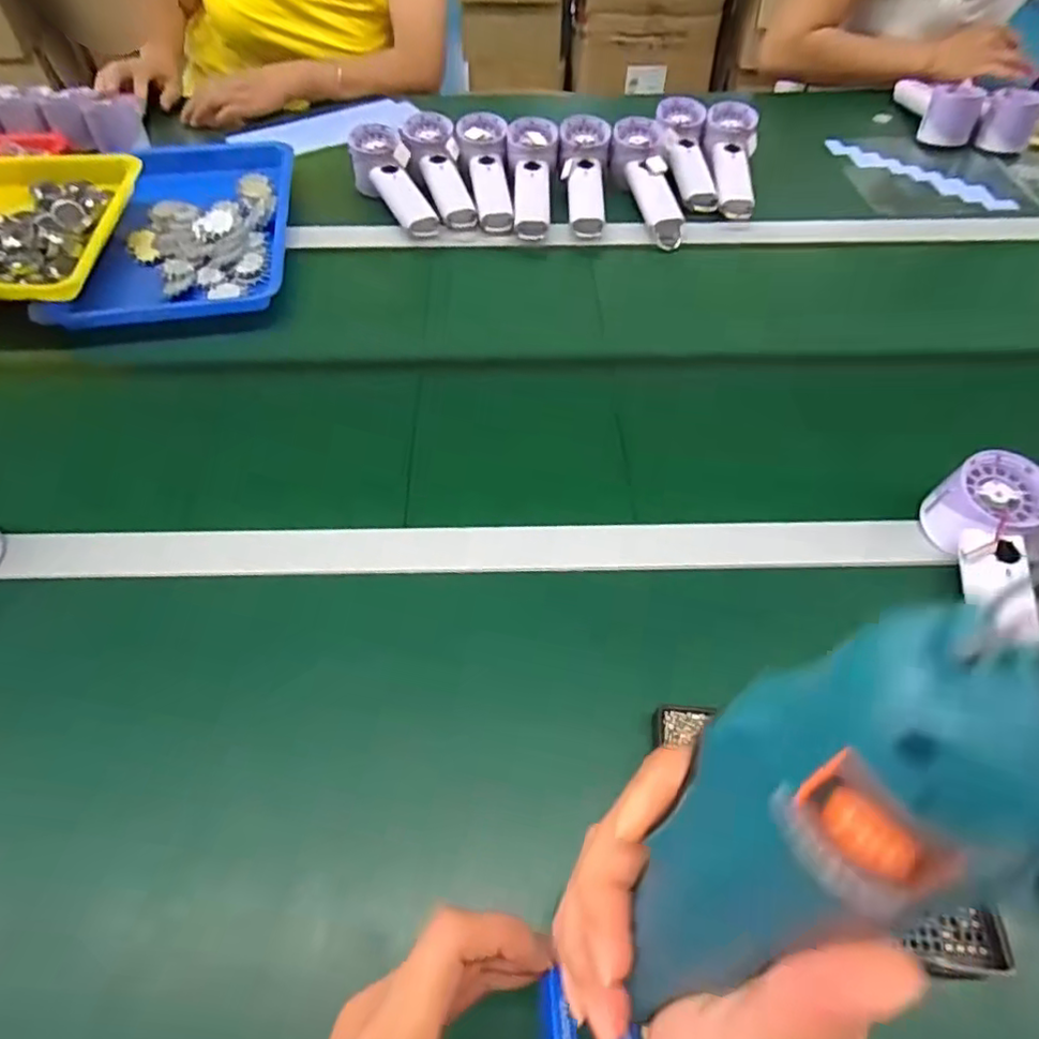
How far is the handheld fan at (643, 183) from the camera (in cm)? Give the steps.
Edge pixels: (630, 116), (665, 251)
True size ≈ 17.2 cm
Size in the image = sqrt((665 - 630)^2 + (251 - 116)^2) = 139 px
Focal length ≈ 640 px
Depth = focal length * true size / size in the image = 640 * 17.2 / 139 = 79.2 cm
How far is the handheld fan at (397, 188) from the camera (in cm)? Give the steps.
Edge pixels: (364, 124), (416, 238)
True size ≈ 15.1 cm
Size in the image = sqrt((416 - 364)^2 + (238 - 124)^2) = 125 px
Depth = focal length * true size / size in the image = 640 * 15.1 / 125 = 77.3 cm
